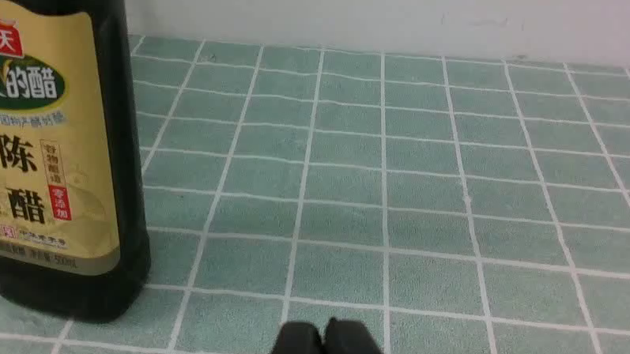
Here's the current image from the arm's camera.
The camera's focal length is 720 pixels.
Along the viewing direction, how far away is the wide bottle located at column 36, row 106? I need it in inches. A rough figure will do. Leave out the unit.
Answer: 10
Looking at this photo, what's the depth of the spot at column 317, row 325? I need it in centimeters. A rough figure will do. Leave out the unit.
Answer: 32
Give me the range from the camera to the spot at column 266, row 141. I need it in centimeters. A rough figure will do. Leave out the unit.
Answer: 45
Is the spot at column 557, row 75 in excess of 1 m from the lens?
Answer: no
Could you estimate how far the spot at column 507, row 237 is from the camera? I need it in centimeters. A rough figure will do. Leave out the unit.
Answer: 39
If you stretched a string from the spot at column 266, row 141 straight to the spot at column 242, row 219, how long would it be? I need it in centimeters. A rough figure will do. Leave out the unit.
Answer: 8
